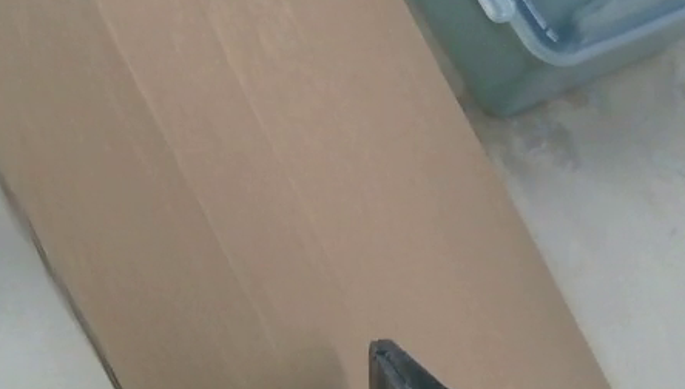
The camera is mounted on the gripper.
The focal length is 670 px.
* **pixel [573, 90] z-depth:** 51.0cm
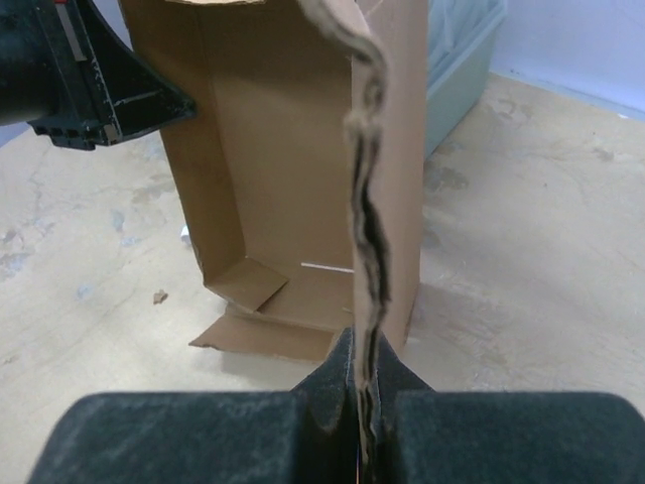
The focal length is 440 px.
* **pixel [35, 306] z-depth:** 49.8cm
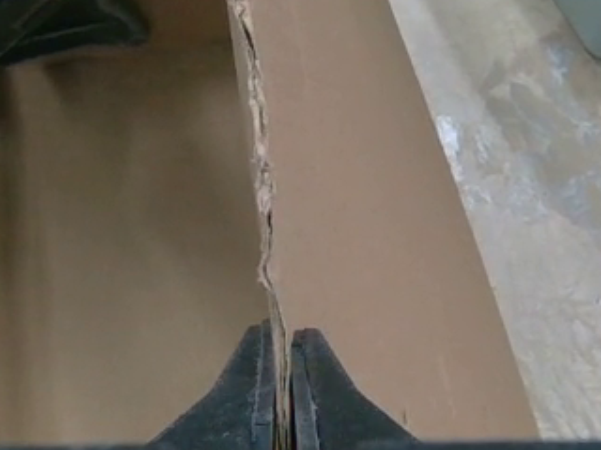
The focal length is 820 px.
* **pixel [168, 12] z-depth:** 37.1cm
